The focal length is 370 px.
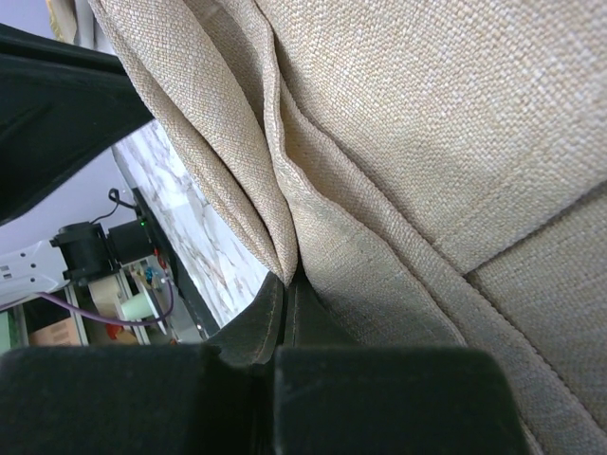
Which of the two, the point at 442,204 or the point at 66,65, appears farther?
the point at 66,65

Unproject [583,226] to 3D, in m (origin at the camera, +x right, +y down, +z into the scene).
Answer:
(0.047, -0.001, 0.063)

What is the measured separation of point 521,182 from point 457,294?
0.032m

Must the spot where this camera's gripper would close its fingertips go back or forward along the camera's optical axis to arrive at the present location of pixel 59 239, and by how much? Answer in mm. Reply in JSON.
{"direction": "forward", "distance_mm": 365}

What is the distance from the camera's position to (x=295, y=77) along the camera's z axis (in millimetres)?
107

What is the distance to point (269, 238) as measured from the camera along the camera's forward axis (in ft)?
0.431

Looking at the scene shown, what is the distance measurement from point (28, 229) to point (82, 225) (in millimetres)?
309

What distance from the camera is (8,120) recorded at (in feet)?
0.410

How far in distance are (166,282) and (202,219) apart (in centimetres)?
41.5

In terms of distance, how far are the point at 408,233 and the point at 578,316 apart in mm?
38

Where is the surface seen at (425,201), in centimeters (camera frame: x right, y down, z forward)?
(2.8, -0.7, 8.7)

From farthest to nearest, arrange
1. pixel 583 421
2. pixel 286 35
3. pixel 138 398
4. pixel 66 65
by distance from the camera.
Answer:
pixel 66 65, pixel 286 35, pixel 583 421, pixel 138 398

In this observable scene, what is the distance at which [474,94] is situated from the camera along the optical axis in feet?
0.226

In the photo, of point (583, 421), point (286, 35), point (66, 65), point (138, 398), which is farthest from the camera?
point (66, 65)

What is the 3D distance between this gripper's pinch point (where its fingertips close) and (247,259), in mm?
92

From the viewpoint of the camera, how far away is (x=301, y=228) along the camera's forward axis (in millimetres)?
122

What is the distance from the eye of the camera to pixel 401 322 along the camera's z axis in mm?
105

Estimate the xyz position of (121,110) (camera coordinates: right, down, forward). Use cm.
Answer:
(-6.7, -4.3, 13.4)

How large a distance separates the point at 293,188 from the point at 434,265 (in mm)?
46

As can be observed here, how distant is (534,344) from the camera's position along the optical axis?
78 mm

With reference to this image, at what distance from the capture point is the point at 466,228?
80 mm

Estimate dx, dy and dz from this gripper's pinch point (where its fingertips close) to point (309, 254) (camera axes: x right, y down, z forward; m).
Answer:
(0.007, -0.011, -0.026)

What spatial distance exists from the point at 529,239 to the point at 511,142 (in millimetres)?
19

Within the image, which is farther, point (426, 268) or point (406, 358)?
point (426, 268)

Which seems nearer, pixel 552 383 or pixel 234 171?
pixel 552 383

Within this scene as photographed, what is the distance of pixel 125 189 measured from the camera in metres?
0.785

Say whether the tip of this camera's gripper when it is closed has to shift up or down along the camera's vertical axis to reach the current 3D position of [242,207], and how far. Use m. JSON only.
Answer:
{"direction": "up", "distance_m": 0.027}
